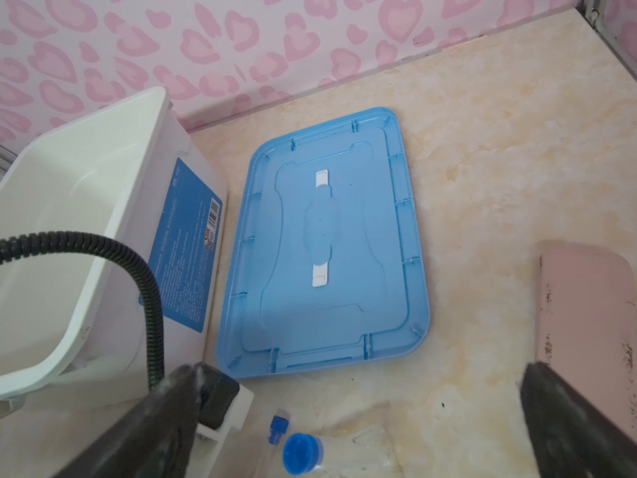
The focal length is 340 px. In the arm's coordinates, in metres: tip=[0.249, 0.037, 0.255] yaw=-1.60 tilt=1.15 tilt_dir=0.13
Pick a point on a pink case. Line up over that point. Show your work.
Pink case: pixel (583, 332)
Going straight down, the gripper lands at: (453, 437)
Gap right in the picture ≈ 0.115 m
Gap up in the picture ≈ 0.060 m
Picture right, in the arm's axes = (cos(yaw), sin(yaw)) = (cos(-1.60), sin(-1.60)) = (-0.029, -1.000)
Picture up, in the arm's axes = (-sin(yaw), cos(yaw)) = (1.000, -0.029)
Move = gap right × picture right + gap up × picture up = 0.115 × (-0.029, -1.000) + 0.060 × (1.000, -0.029) = (0.057, -0.117) m
New position = tip + move = (0.249, 0.037) + (0.057, -0.117) = (0.306, -0.080) m
Distance to move = √(0.057² + (-0.117)²) = 0.130 m
Already lined up (within 0.02 m)? 0.130 ≥ 0.02, so no
